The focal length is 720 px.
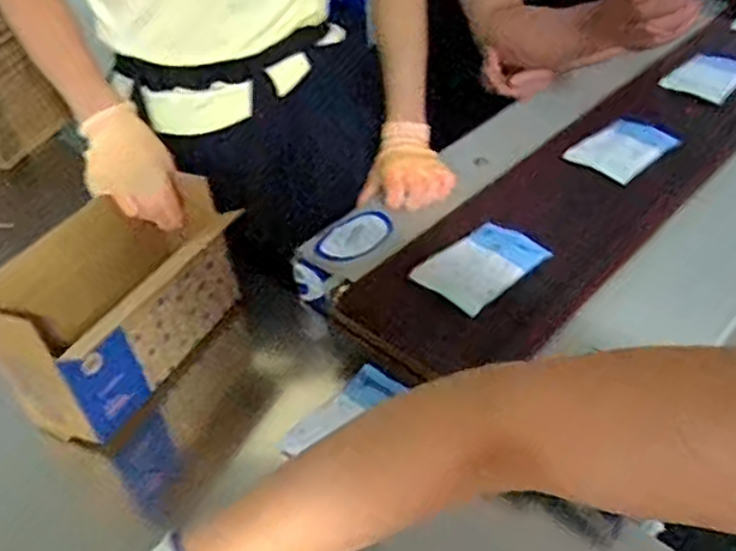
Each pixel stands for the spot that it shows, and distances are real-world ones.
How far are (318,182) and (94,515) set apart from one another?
0.559 meters

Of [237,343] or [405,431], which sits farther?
[237,343]

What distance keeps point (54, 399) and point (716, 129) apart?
1.083 metres

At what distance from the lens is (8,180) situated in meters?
1.156

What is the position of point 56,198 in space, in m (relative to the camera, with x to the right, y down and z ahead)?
(-0.518, -0.129, 1.191)

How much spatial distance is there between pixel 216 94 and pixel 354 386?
0.358 metres

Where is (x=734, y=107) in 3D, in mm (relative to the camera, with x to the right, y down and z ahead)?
(598, -275, 1169)

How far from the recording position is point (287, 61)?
812 millimetres

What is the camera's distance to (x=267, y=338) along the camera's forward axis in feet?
2.954

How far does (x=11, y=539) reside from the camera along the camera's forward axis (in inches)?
38.13

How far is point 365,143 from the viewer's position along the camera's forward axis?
35.37 inches

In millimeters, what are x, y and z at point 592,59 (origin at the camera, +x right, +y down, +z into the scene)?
(311, -300, 991)

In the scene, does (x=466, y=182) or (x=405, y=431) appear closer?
(x=405, y=431)

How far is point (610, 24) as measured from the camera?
88.2 cm

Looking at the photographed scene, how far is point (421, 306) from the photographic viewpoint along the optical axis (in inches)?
29.20

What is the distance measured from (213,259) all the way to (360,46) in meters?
0.320

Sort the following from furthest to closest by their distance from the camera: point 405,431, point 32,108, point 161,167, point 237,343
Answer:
point 32,108 → point 237,343 → point 161,167 → point 405,431

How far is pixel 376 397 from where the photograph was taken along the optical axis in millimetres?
713

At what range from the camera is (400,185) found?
0.861 metres

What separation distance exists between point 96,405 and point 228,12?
0.419m

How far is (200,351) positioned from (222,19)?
362mm

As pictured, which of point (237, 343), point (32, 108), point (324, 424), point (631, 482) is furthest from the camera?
point (32, 108)

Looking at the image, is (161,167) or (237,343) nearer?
(161,167)
